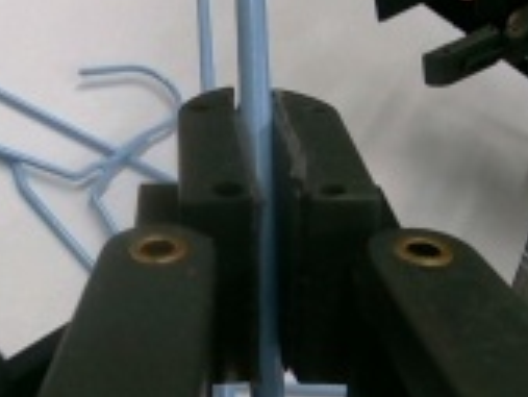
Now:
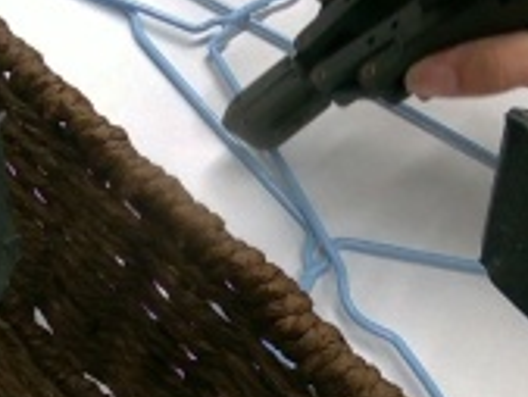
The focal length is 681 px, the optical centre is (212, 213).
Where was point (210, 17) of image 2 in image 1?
[93, 160]
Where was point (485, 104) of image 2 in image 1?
hidden
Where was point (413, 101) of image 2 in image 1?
hidden
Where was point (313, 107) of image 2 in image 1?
hidden
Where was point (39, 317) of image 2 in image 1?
out of view
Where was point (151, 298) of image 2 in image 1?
out of view
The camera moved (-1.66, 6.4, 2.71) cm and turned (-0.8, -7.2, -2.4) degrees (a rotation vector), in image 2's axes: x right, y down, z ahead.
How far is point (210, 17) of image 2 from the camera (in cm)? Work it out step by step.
Same point in image 1: (93, 160)
Lens distortion: small
Corrected for the turn = (93, 160) rotated by (0.8, 7.2, 2.4) degrees = (182, 148)
Shift in y = 148 - 17 = 131 px
Pixels from centre = 148 - 213 = -65 px
Depth = (focal length * move down - pixels from centre * move ahead) / shift = (681 * 6.4 - (-65) * 2.71) / 131 = (4358.4 - (-176.15)) / 131 = 4534.55 / 131 = 34.6 cm
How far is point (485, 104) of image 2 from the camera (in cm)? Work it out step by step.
Same point in image 1: hidden, so can't triangulate
Estimated depth: about 37.5 cm
